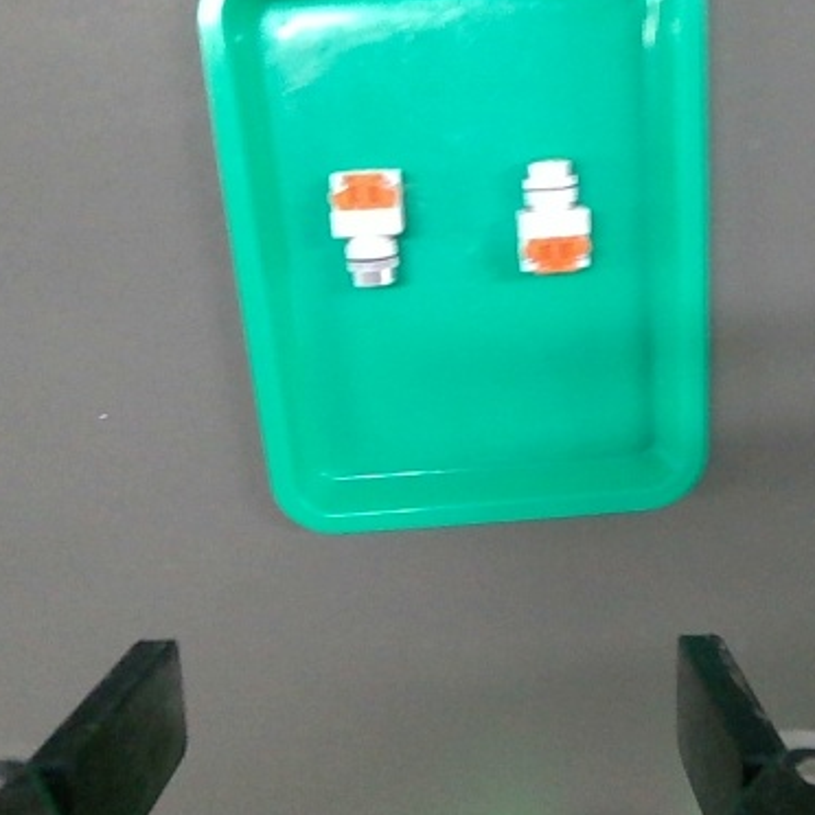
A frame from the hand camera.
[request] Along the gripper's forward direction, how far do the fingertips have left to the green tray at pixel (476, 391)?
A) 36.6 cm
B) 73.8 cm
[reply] A) 36.6 cm
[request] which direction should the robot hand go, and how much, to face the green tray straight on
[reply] Right by 0.4 cm and up by 1.9 cm
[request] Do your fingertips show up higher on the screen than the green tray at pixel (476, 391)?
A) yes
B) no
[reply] B) no
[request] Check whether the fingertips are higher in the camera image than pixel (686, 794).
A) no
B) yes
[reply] B) yes
